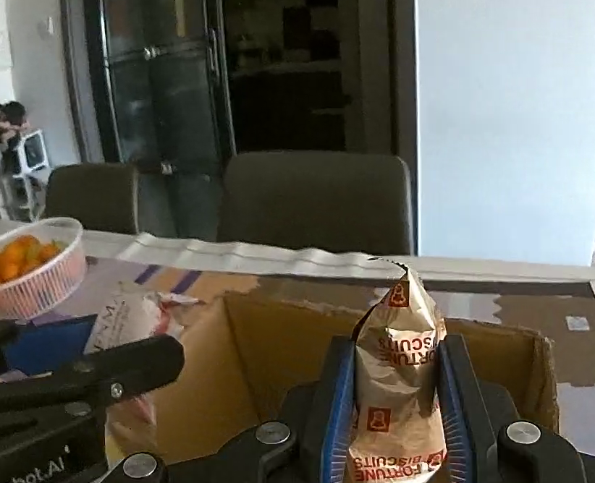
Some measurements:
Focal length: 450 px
Q1. Which is nearer in depth, the box at (273,351) or the surface at (504,55)?
A1. The box at (273,351).

Q2. Kindly provide the distance between the surface at (504,55) and the brown biscuit bag at (399,381). (Unit: centimetres) Roughly is fine. Write numbers in words.
A2. One hundred twenty-four centimetres.

Q3. The box at (273,351) to the surface at (184,44), how far in centimetres? Roughly is fine. Write numbers in words.
A3. One hundred fifty-nine centimetres.

